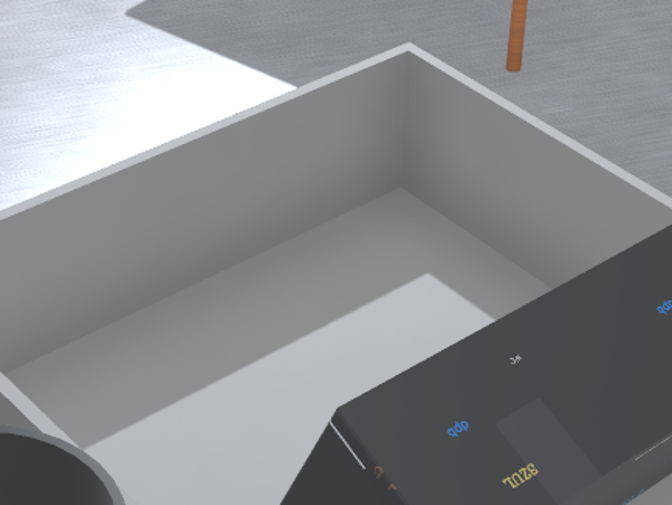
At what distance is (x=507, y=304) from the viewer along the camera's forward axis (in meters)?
0.734

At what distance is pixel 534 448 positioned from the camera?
21.05 inches

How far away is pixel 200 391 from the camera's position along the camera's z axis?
0.685 metres

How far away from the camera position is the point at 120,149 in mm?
826

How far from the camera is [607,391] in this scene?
555mm

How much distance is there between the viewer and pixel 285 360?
701 millimetres

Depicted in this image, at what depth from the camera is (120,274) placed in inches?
27.82

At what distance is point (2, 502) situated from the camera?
20.42 inches

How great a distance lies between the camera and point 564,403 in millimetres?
547
